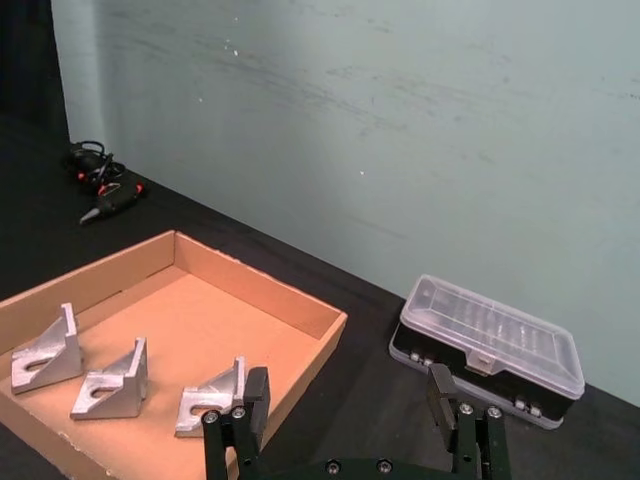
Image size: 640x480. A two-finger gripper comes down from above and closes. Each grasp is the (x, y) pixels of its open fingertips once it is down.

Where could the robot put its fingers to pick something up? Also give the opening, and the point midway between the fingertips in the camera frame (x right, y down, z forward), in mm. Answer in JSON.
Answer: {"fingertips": [[113, 444], [154, 338]], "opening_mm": 89, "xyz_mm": [-124, 98, 267]}

